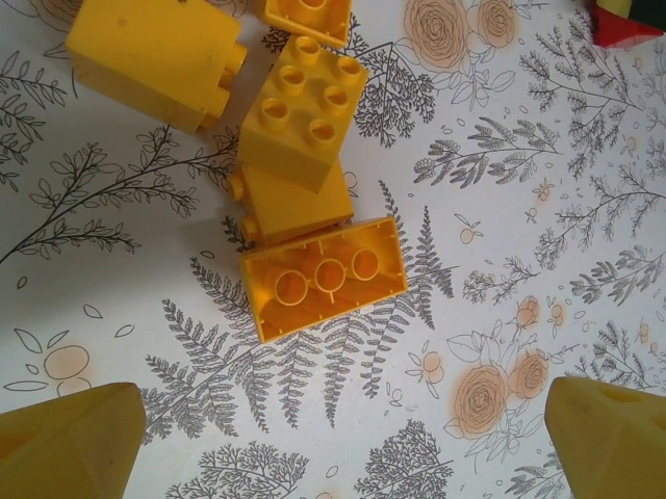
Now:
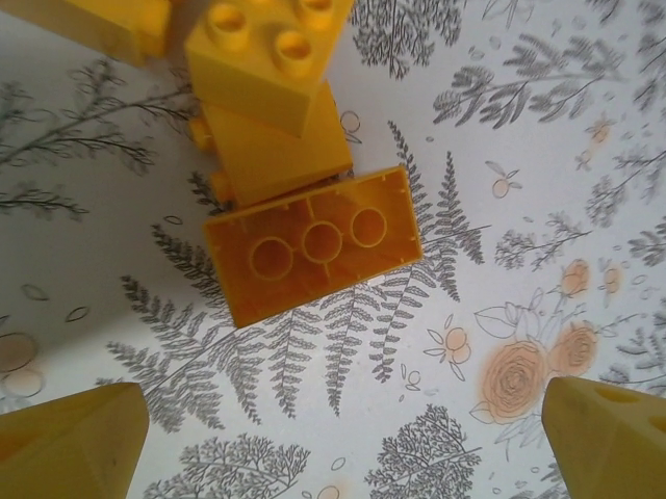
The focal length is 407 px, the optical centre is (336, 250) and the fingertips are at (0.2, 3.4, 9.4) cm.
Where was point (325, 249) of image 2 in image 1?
[332, 281]
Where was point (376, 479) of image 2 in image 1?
[363, 487]
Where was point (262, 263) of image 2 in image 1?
[283, 291]
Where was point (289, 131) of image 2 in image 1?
[310, 188]
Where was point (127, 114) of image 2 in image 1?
[178, 169]
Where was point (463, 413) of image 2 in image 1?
[438, 428]
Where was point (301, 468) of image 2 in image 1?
[300, 474]
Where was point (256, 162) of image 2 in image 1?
[281, 211]
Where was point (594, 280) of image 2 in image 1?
[543, 314]
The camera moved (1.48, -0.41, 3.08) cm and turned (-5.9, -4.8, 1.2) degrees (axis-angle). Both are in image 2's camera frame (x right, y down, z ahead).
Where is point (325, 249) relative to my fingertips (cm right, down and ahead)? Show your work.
Match in image 1: (332, 281)
Lens distortion: small
Corrected for the turn = (332, 281) rotated by (5.9, 4.8, -1.2) degrees = (366, 239)
Parallax in x = 366 − 325 = 41 px
Pixels from centre = 366 − 336 = 30 px
Depth = (focal length × move right − pixels from centre × move ahead) / parallax = (407 × 1.48 − 30 × 3.08) / 41 = (602.36 − 92.4) / 41 = 509.96 / 41 = 12.4 cm
Right of the camera = (x − centre x) × depth / focal length = (325 − 336) × 12.4 / 407 = -0.3 cm
Down from the camera = (y − centre y) × depth / focal length = (249 − 250) × 12.4 / 407 = 0.0 cm
Offset = (right, down, depth) − fingertips = (-0.3, 0.0, 12.4) − (0.2, 3.4, 9.4) = (-0.5, -3.4, 3.0) cm
Between the fingers? no
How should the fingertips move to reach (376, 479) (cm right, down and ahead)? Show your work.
Match in image 1: (363, 487)
Lens distortion: small
Corrected for the turn = (363, 487) rotated by (5.9, 4.8, -1.2) degrees = (400, 435)
Parallax in y = 435 − 479 = -44 px
Pixels from centre = 435 − 250 = 185 px
Depth = (focal length × move down − pixels from centre × move ahead) / parallax = (407 × (-0.41) − 185 × 3.08) / (-44) = (-166.87 − 569.8) / (-44) = -736.67 / (-44) = 16.7 cm
Right of the camera ≈ 1.7 cm
Down from the camera ≈ 9.5 cm
Offset = (right, down, depth) − fingertips = (1.7, 9.5, 16.7) − (0.2, 3.4, 9.4) = (1.5, 6.1, 7.3) cm
Between the fingers? no
